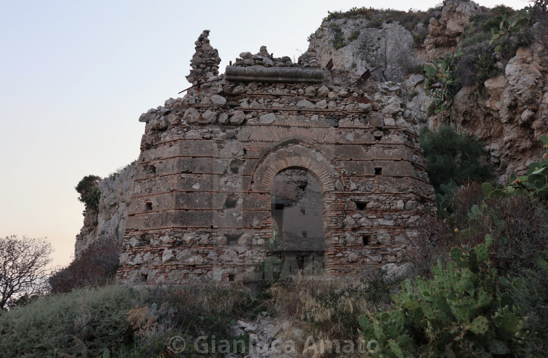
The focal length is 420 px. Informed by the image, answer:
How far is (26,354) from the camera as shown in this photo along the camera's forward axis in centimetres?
559

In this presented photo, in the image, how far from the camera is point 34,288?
10.9 meters

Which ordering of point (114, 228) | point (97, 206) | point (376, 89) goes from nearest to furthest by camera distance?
point (376, 89), point (114, 228), point (97, 206)

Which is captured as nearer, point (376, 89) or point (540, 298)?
point (540, 298)

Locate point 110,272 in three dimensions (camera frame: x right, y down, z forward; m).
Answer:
(-4.60, 2.62, 11.86)

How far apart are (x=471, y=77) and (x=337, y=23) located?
13993 millimetres

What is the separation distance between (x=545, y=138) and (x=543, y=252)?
4.20 meters

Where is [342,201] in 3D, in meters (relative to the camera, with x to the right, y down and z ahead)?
(1.55, 0.50, 9.52)

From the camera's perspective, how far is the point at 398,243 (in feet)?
31.0

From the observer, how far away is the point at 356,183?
9703 mm

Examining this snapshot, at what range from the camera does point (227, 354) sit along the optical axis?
21.7 ft

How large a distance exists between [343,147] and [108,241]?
8.42m

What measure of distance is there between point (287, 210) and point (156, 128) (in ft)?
21.7

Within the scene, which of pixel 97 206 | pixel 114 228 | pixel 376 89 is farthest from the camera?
pixel 97 206

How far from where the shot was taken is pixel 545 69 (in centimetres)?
1426

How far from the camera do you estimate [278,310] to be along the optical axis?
780cm

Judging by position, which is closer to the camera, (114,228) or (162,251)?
(162,251)

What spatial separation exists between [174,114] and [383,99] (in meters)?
5.16

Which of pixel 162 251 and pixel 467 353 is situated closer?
pixel 467 353

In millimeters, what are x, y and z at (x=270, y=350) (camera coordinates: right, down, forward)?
(-50, 2701, 6641)

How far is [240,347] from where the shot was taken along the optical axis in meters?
6.68

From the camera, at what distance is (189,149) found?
9609mm

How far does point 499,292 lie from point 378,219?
15.0 feet
